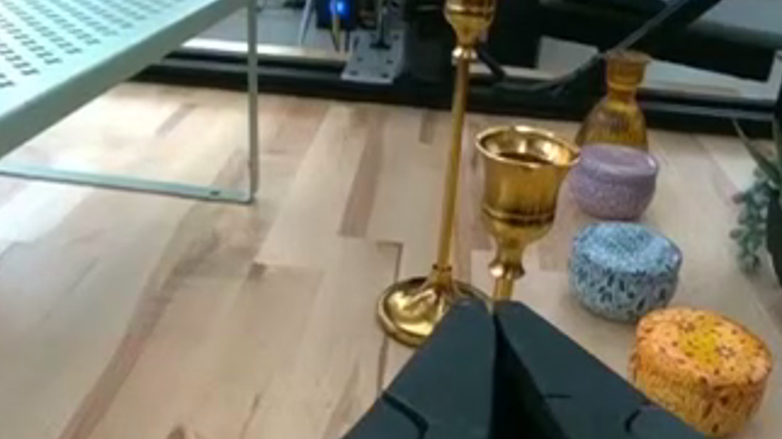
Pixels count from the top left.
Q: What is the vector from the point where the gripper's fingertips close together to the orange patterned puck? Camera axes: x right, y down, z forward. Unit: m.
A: (0.119, 0.057, 0.252)
